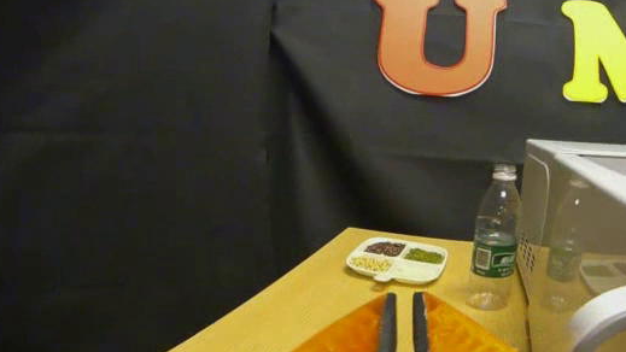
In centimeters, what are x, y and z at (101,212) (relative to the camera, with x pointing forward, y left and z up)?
(62.7, 39.1, -8.7)

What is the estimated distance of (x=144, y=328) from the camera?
2.280 feet

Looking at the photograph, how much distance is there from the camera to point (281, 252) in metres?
0.948

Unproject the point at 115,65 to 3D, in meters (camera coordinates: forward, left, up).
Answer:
(0.602, 0.368, 0.199)

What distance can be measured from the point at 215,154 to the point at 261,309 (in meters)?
0.435

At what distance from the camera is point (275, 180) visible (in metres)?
0.919

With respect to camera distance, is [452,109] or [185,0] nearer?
[185,0]

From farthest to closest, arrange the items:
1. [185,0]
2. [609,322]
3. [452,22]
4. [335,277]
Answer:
[452,22] → [185,0] → [335,277] → [609,322]

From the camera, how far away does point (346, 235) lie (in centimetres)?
76.6

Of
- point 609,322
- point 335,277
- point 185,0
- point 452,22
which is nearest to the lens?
point 609,322

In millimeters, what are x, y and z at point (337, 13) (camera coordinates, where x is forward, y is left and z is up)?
(830, -40, 426)

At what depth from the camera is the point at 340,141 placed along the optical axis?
0.858 metres

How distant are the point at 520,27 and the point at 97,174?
3.084 feet

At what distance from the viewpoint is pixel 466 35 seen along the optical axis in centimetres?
75.5

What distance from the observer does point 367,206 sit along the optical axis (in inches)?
34.24

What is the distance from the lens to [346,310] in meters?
0.450

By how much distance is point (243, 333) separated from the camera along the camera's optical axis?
1.277 feet

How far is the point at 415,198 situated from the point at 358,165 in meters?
0.150

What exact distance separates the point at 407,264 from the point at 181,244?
0.453 m

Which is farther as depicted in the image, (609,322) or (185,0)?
(185,0)

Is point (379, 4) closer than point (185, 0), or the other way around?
point (185, 0)

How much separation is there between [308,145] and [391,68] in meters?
0.276

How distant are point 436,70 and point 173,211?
2.130 ft
